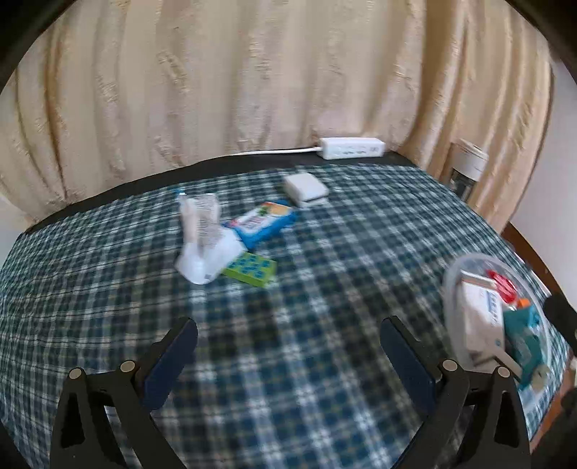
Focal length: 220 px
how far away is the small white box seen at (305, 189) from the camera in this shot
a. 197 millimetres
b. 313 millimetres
b
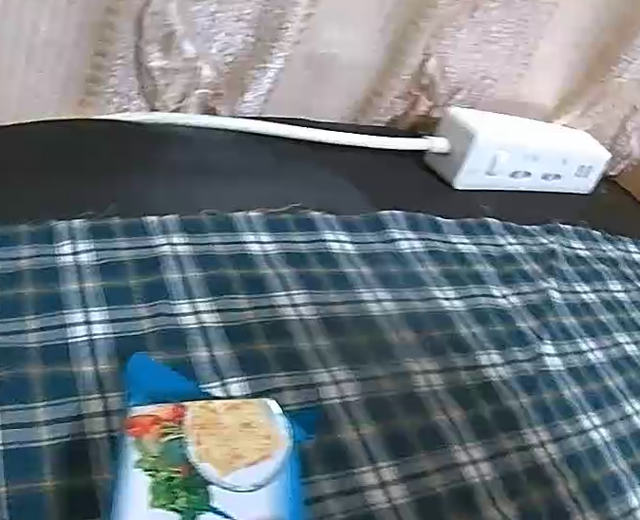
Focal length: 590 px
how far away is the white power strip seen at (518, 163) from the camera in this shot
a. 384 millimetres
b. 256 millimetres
a
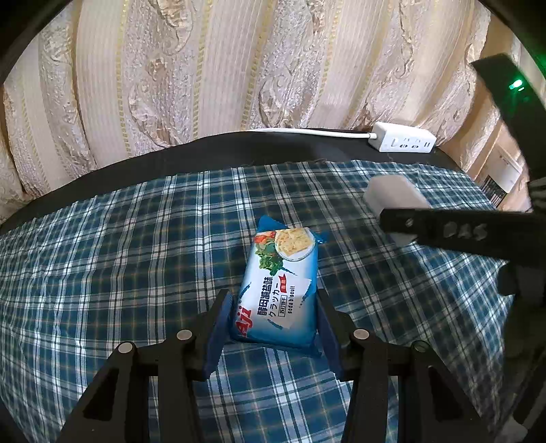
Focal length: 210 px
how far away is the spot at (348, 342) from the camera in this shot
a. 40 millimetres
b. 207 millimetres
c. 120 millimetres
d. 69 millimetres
d
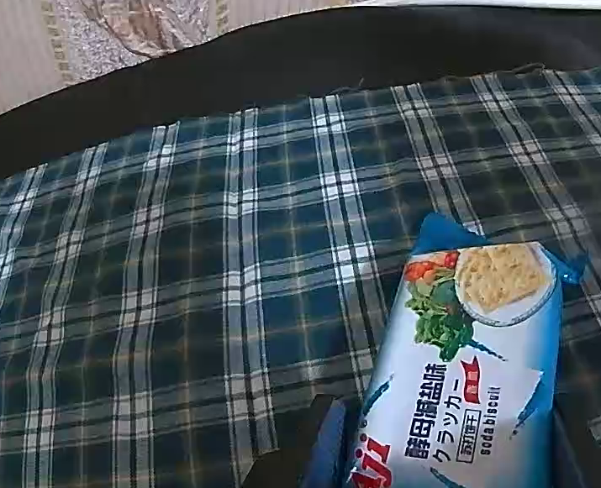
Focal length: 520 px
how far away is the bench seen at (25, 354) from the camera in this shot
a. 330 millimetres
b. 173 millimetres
b
